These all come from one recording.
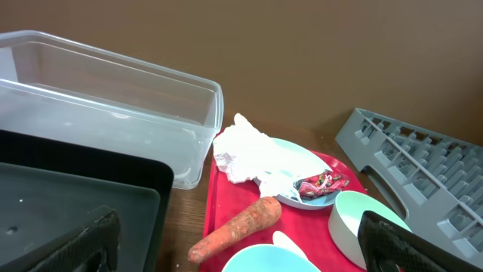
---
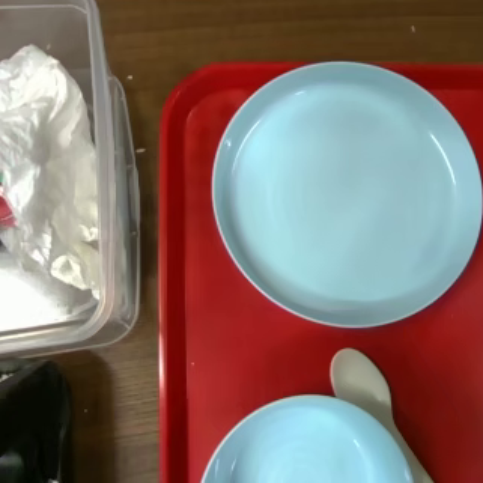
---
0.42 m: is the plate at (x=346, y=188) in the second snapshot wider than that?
No.

